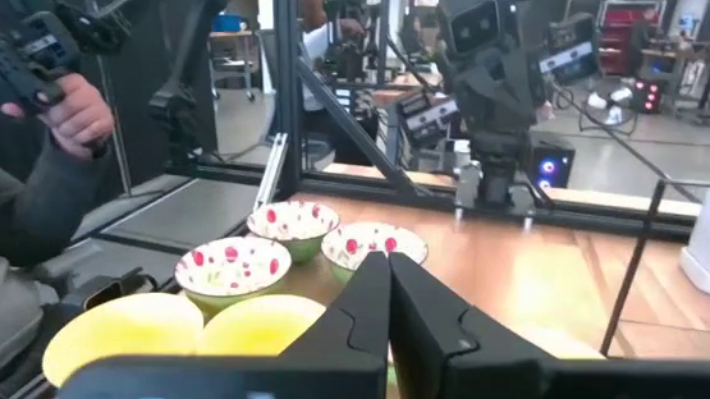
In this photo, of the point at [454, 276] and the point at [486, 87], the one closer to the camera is the point at [486, 87].
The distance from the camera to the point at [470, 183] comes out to 705 millimetres.
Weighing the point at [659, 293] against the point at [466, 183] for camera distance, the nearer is the point at [659, 293].
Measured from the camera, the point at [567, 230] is 705 millimetres away.
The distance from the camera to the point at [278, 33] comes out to 705 millimetres.
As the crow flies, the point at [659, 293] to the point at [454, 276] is 264 millimetres.
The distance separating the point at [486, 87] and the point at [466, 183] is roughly 328 millimetres.
